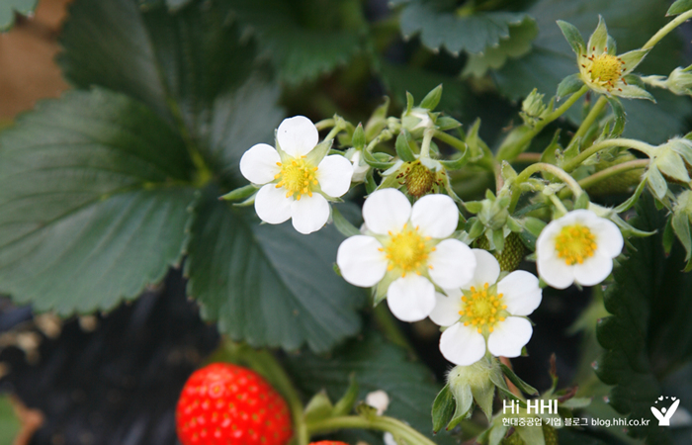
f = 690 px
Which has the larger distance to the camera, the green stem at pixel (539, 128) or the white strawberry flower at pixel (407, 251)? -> The green stem
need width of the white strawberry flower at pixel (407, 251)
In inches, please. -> 1.0 inches
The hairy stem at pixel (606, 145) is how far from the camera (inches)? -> 5.7 inches
